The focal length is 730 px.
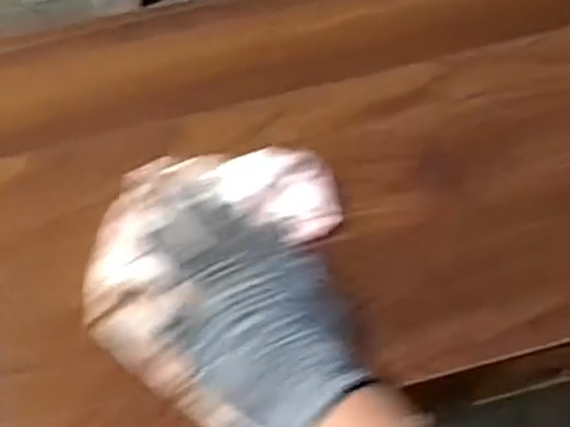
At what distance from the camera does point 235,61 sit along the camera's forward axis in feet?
1.831

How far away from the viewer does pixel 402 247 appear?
495 mm

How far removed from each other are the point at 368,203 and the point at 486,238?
0.077 metres

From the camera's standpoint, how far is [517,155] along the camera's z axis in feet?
1.802

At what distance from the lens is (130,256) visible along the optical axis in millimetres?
435

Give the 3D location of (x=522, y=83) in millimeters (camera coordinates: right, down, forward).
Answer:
(164, -93, 580)

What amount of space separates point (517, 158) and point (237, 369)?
26.6 cm

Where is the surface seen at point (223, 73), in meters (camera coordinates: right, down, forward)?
(-0.050, -0.104, 0.554)

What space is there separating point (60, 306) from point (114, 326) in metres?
0.044

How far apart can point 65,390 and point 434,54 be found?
1.177 feet

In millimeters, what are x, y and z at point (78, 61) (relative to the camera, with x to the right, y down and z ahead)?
(-158, -115, 539)

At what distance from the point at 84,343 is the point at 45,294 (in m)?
0.040

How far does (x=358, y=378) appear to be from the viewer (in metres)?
0.384

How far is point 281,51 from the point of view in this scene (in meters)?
0.565

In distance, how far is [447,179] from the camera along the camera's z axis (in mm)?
531

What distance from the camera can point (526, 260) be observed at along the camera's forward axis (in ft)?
1.661

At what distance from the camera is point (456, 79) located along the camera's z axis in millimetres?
569
